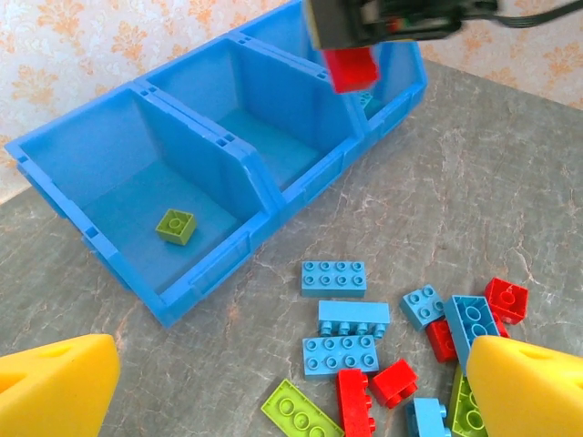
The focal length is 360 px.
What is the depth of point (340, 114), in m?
0.423
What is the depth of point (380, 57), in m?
0.513
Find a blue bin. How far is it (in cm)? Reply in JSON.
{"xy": [231, 136], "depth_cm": 35.5}
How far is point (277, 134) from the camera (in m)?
0.522
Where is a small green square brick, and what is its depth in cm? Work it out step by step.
Position in the image: (177, 227)
Opposite edges: (168, 242), (183, 212)
Apparent size = sqrt((183 - 168)^2 + (242 - 212)^2) = 34 px
Actual size ≈ 3.7 cm
Depth = focal length * actual size / apparent size = 360 * 3.7 / 34 = 39.2 cm
